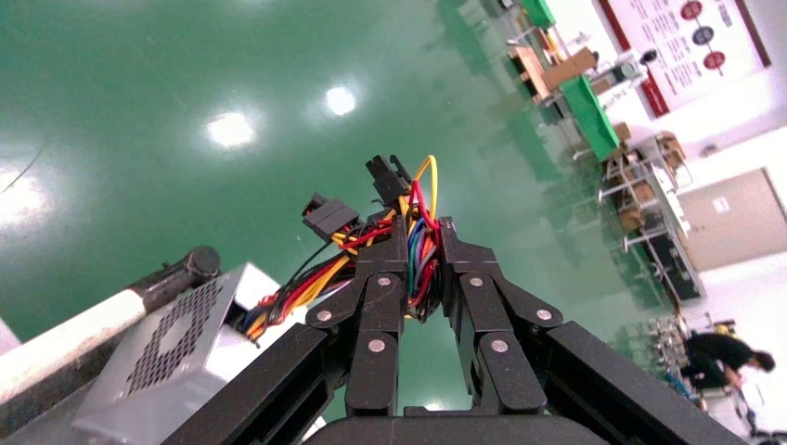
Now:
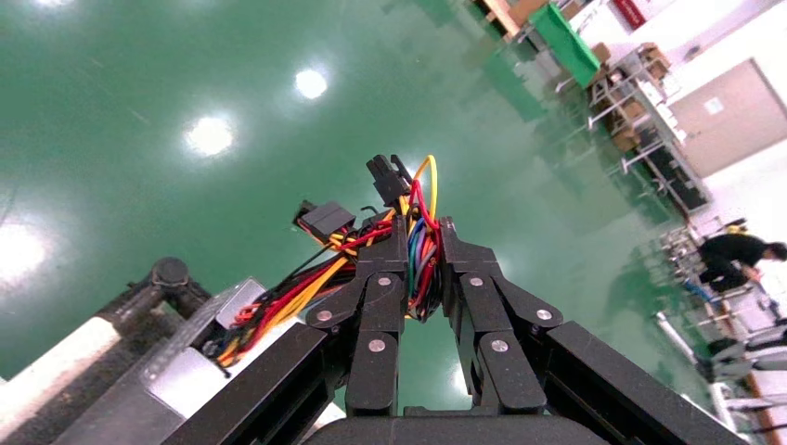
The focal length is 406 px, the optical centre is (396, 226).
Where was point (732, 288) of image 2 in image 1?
[712, 389]
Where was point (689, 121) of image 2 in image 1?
[694, 215]
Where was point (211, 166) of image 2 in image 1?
[234, 160]
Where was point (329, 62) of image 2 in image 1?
[364, 86]
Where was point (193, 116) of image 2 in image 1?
[228, 109]
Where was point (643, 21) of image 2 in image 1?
[667, 111]
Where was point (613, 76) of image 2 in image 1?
[630, 156]
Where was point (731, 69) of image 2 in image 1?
[743, 173]
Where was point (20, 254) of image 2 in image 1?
[33, 206]
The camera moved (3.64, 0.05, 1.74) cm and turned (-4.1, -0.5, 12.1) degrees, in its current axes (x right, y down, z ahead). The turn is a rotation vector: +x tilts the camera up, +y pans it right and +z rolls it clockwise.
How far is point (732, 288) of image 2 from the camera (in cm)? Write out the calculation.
Match in image 1: (712, 389)
Lens distortion: small
Without the rotation = (712, 389) rotated by (4.1, 0.5, -12.1) degrees = (735, 289)
Disparity in x = 735 - 732 = 3 px, too small to triangulate
Depth ≈ 475.3 cm
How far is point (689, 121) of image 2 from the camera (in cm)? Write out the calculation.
Match in image 1: (694, 215)
Lens distortion: small
Without the rotation = (694, 215) rotated by (4.1, 0.5, -12.1) degrees = (690, 122)
Disparity in x = 690 - 689 = 1 px, too small to triangulate
Depth ≈ 510.0 cm
